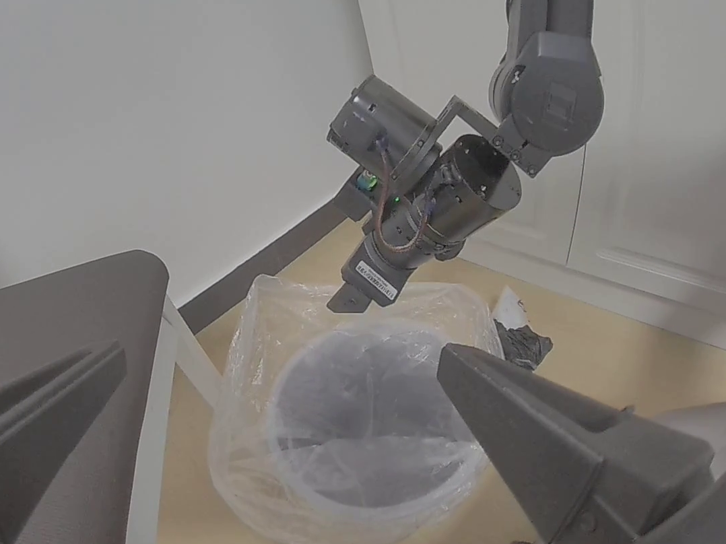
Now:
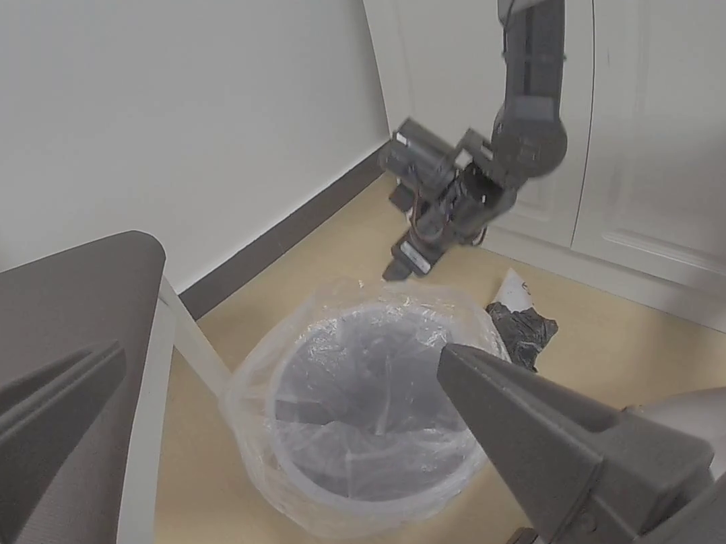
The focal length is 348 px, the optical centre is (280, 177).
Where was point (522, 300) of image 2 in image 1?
[517, 318]
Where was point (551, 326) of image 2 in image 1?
[546, 344]
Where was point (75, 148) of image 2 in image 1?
[79, 164]
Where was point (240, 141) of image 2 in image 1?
[240, 158]
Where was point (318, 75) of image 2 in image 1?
[318, 94]
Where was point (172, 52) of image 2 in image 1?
[175, 70]
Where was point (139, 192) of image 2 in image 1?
[141, 207]
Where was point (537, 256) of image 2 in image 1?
[532, 273]
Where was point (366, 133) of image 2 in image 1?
hidden
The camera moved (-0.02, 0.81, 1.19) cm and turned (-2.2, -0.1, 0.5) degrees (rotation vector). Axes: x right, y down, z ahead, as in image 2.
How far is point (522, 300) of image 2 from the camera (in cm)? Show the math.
In image 1: (517, 318)
Lens distortion: too large to triangulate
Estimated depth ~ 49.1 cm
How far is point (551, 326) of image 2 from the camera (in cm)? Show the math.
In image 1: (546, 344)
Lens distortion: too large to triangulate
Estimated depth ~ 38.7 cm
